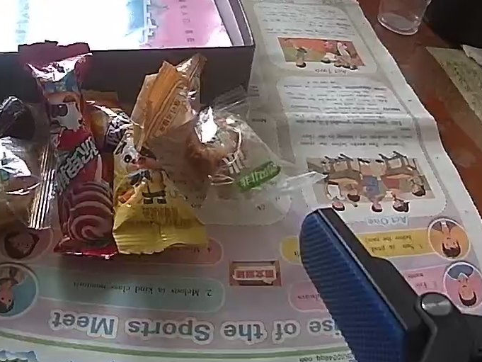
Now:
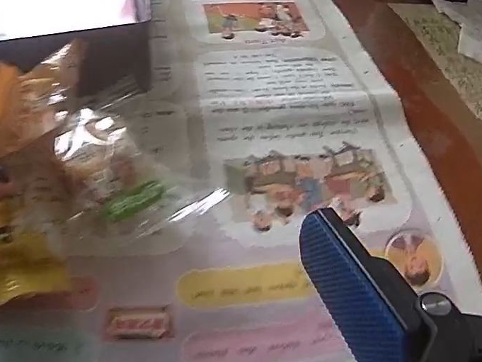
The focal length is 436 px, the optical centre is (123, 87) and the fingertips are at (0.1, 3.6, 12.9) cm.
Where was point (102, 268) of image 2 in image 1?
[221, 233]
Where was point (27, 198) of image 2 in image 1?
[165, 175]
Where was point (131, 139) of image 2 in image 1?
[252, 131]
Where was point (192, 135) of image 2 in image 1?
[281, 139]
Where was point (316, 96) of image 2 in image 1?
[372, 116]
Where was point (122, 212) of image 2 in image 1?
[248, 184]
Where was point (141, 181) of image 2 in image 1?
[262, 161]
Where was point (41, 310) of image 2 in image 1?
[176, 264]
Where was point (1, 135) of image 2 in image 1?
[157, 121]
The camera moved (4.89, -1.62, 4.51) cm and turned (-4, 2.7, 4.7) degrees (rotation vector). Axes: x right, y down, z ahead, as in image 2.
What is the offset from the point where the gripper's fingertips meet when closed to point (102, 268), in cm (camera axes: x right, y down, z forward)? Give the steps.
Same point in image 1: (221, 233)
Lens distortion: too large to triangulate
Estimated depth ~ 14.9 cm
Right of the camera ~ -0.8 cm
Down from the camera ~ 6.6 cm
Offset = (right, down, depth) - fingertips = (-0.8, 6.6, 14.9) - (0.1, 3.6, 12.9) = (-0.9, 3.0, 2.0) cm
If I closed now, would that point be between the fingertips? no
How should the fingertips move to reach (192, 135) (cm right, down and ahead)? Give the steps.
Same point in image 1: (281, 139)
Lens distortion: too large to triangulate
Estimated depth ~ 19.6 cm
Right of the camera = (x - centre x) * depth / focal length = (192 - 123) * 19.6 / 436 = 3.1 cm
Down from the camera = (y - centre y) * depth / focal length = (135 - 87) * 19.6 / 436 = 2.2 cm
Offset = (right, down, depth) - fingertips = (3.1, 2.2, 19.6) - (0.1, 3.6, 12.9) = (3.0, -1.4, 6.7) cm
If I closed now, would that point be between the fingertips? no
